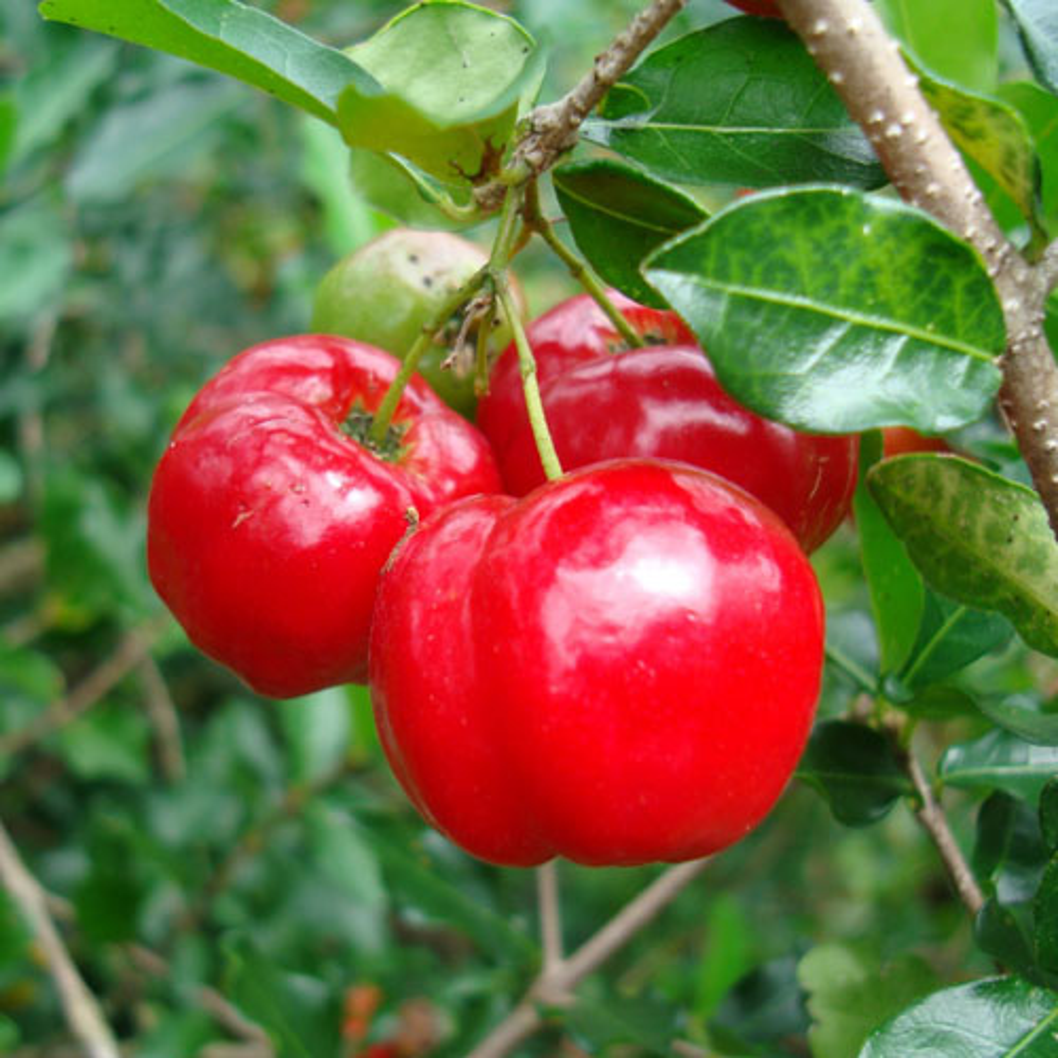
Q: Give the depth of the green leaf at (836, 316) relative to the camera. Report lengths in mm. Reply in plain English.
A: The range from the camera to the green leaf at (836, 316) is 97 mm.
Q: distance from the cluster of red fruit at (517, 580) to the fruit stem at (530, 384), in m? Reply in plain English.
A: The distance separating the cluster of red fruit at (517, 580) and the fruit stem at (530, 384) is roughly 0.014 m.
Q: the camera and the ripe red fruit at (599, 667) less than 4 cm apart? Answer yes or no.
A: no
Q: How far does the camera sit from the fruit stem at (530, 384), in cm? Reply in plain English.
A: The camera is separated from the fruit stem at (530, 384) by 10.6 cm.
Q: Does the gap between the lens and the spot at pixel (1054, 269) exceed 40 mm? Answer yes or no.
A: yes
